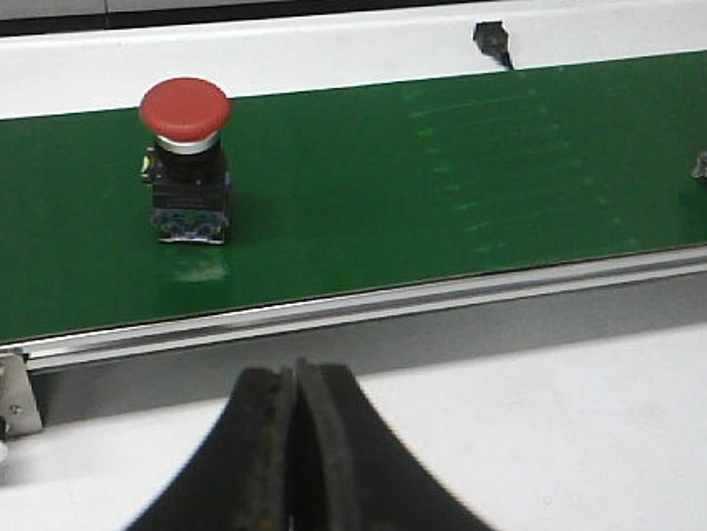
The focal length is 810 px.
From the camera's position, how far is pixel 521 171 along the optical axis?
17.18 inches

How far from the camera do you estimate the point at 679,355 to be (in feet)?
1.500

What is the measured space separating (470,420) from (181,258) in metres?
0.166

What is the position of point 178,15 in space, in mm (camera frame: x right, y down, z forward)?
(-136, -194, 619)

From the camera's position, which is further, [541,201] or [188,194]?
[541,201]

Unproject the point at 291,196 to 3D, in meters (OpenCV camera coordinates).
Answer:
(-0.032, -0.035, 0.411)

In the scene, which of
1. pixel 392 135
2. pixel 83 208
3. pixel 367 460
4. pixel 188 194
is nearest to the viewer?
pixel 367 460

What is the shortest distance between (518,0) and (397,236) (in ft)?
1.190

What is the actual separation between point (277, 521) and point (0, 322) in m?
0.303

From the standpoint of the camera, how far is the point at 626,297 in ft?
1.577

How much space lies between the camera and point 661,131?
18.31 inches

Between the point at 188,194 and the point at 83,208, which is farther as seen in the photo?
the point at 83,208

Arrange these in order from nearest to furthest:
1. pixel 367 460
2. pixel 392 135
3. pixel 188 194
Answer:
1. pixel 367 460
2. pixel 188 194
3. pixel 392 135

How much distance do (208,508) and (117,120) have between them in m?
0.388

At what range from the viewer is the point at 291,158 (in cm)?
42.9

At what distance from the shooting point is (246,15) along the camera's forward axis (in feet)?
2.080

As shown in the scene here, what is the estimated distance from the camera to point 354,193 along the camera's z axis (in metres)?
0.416

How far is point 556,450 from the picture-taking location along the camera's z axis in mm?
413

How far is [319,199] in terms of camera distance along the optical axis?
0.411m

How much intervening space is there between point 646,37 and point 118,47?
1.342 ft

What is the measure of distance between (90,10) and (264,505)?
1.946 feet

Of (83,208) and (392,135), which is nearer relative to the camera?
(83,208)

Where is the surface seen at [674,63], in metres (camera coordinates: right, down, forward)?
(0.193, -0.122, 0.506)
